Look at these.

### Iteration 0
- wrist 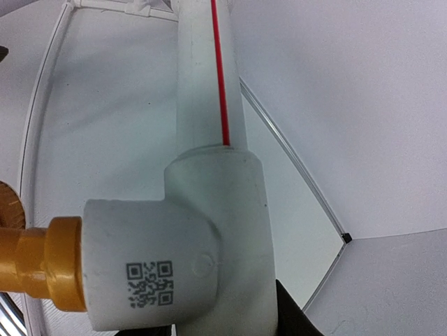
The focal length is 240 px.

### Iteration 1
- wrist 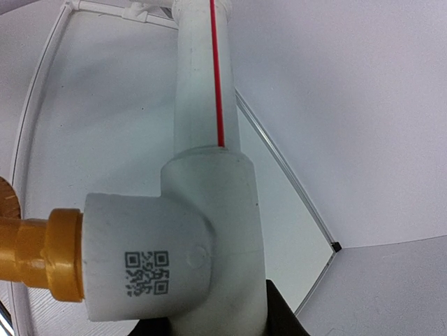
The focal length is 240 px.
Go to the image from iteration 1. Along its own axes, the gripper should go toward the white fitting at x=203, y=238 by 0.6 cm left and 4.5 cm up.
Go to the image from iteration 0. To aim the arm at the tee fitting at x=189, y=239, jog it 0.9 cm left and 4.7 cm up.
